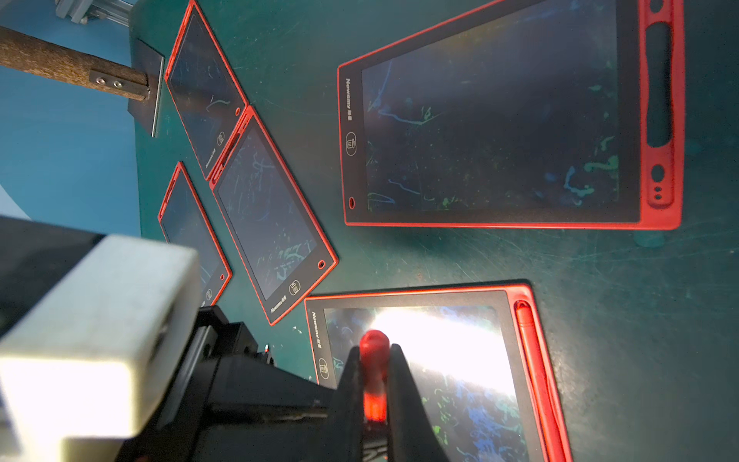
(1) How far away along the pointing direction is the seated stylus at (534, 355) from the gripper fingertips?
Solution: 6 centimeters
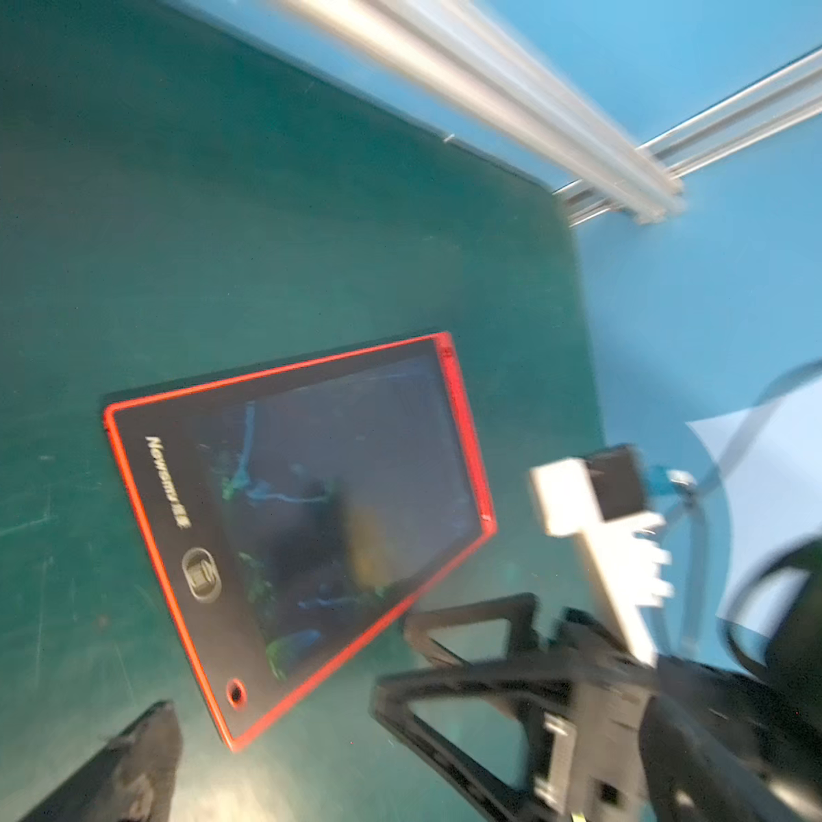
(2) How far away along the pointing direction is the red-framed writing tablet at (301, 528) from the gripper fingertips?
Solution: 12 centimeters
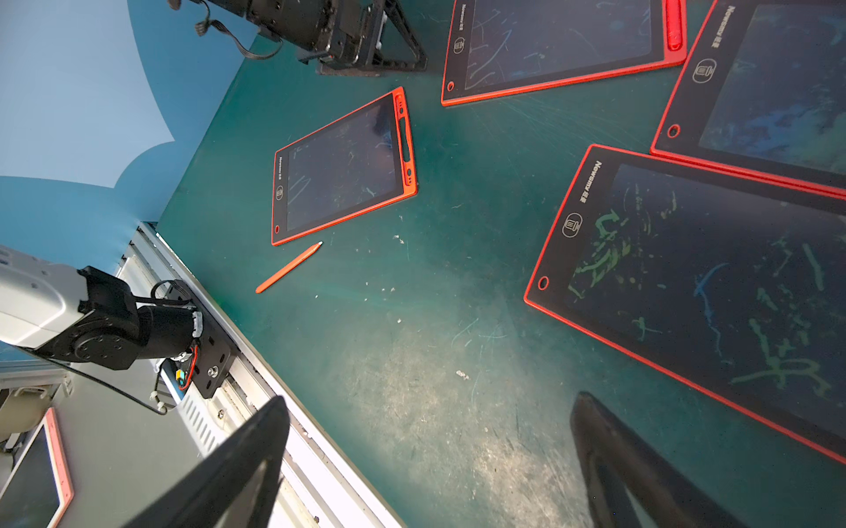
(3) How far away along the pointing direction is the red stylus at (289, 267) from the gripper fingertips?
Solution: 27 centimeters
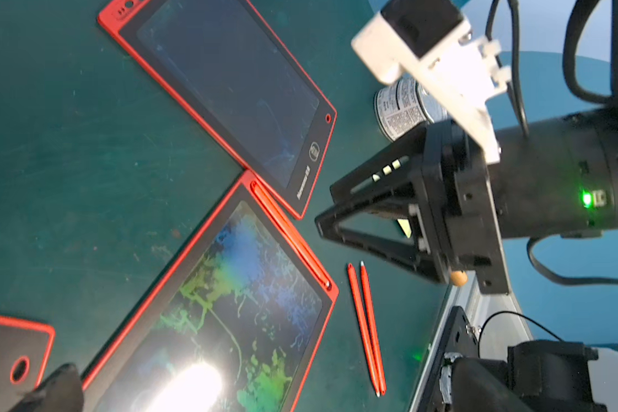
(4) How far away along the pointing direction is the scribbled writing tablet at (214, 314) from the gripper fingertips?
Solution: 12 centimeters
